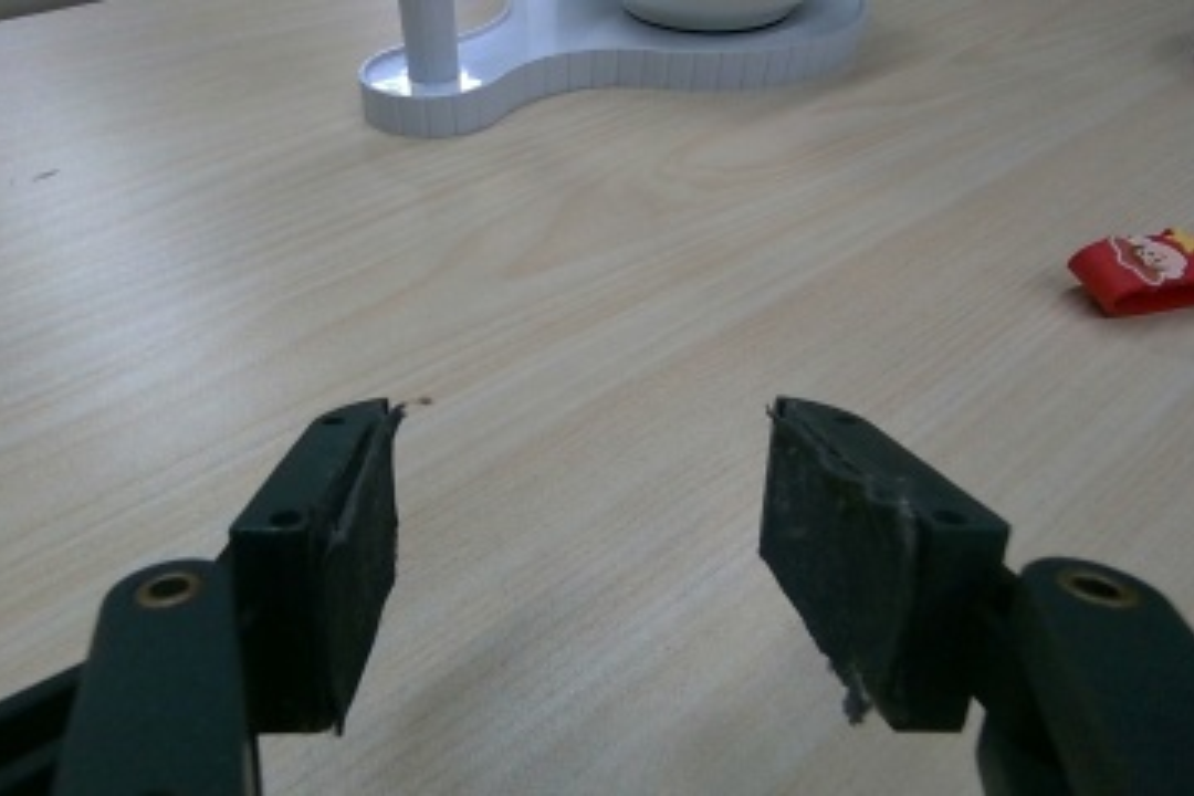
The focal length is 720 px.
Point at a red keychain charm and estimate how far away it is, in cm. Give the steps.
Position in the image: (1142, 273)
Edge pixels: (1145, 236), (1154, 309)
Size in the image = √((1154 − 1145)² + (309 − 236)²) = 74 px
True size ≈ 2.0 cm
Depth = focal length × true size ÷ size in the image = 720 × 2.0 ÷ 74 = 19.5 cm
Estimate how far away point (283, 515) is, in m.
0.07
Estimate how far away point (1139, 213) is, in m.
0.22
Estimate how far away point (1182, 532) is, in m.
0.14
